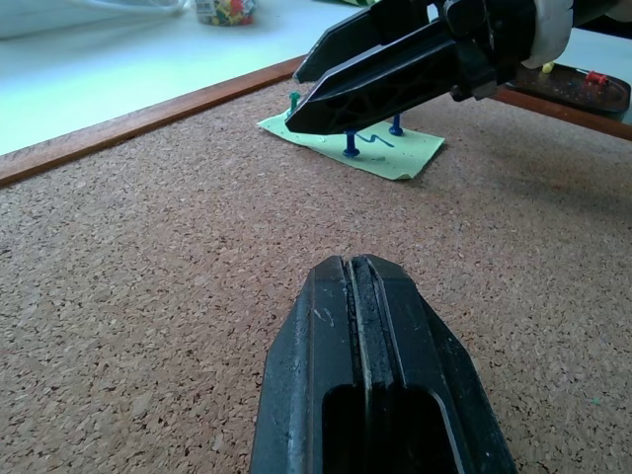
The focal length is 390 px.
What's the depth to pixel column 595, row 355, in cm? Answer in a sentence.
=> Along the camera's viewing axis, pixel column 595, row 355 is 11.1 cm out.
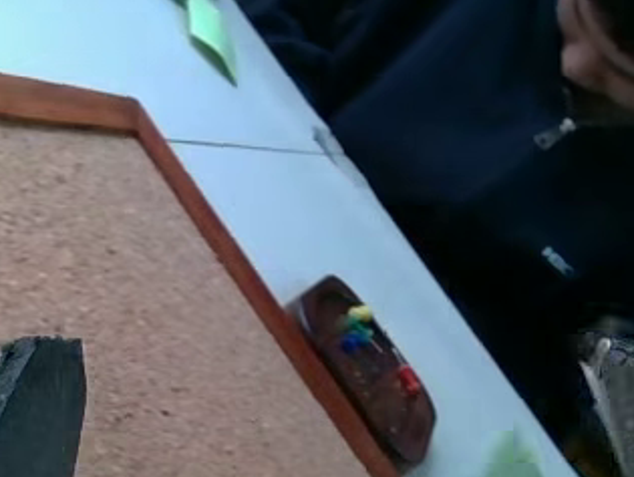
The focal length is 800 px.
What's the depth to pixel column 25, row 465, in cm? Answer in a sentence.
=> Along the camera's viewing axis, pixel column 25, row 465 is 7.6 cm out.
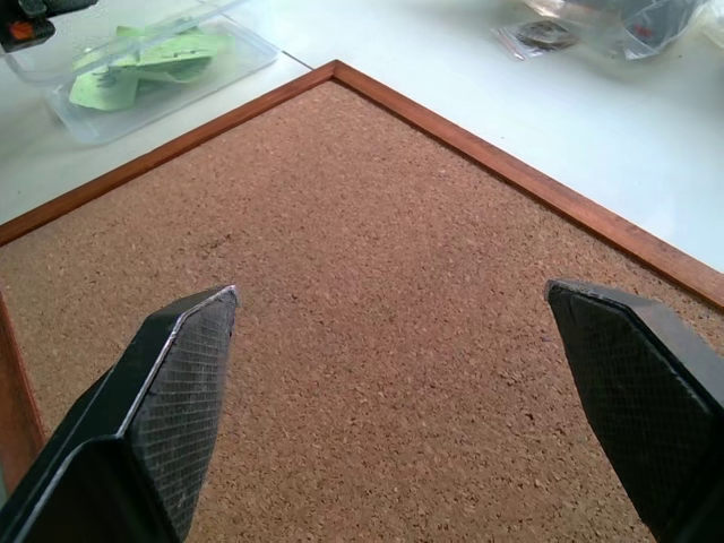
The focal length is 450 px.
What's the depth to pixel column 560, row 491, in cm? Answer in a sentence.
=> Along the camera's viewing axis, pixel column 560, row 491 is 15.5 cm out.
